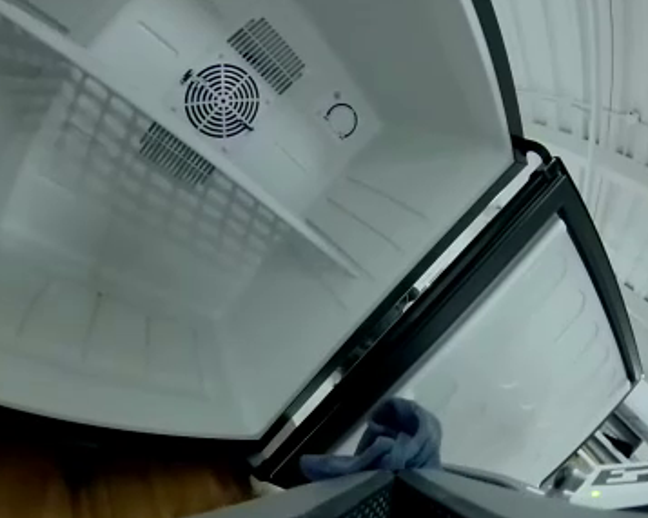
### Is the spot at pixel (280, 437) less than 0.2 m from the camera?
no

### Say the depth of the spot at pixel (382, 84). Measure in metres.
0.321 m

### Not the pixel distance, the real one: how far is the spot at pixel (563, 135) from the spot at pixel (556, 438) (metres)?
2.476 m

### How far is the spot at pixel (382, 84) located from the spot at pixel (249, 329) (metres)?
0.348 m

